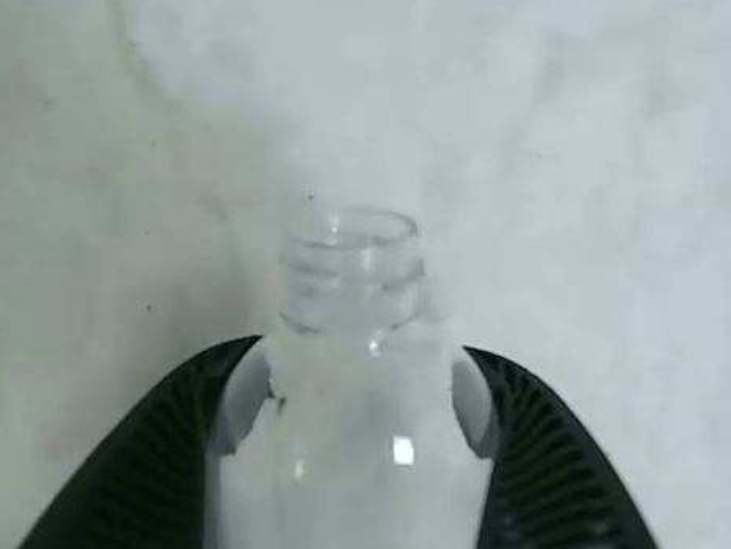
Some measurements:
Query: Distance, the spot at pixel x=246, y=92 to the spot at pixel x=37, y=95? Report lengths in centimetres. Leave out the unit.
Result: 4.0
Query: Which of the spot at pixel x=121, y=522 and the spot at pixel x=246, y=92 is the camera farther from?
Result: spot at pixel x=246, y=92
Query: Is the spot at pixel x=682, y=438 more distant from the camera than 7 cm?
Result: yep
Query: how far away is the spot at pixel x=200, y=284 from the camera in this shot
Report lengths in centimetres. Leave out the unit.
Result: 14.4
Query: I want to know how far the spot at pixel x=75, y=295 is from the spot at pixel x=682, y=438. Report lengths in centimetres. Leave out the unit.
Result: 12.6
Query: What distance is the spot at pixel x=75, y=295 from the camera at? Report lengths in centimetres. Leave out the unit.
Result: 14.3
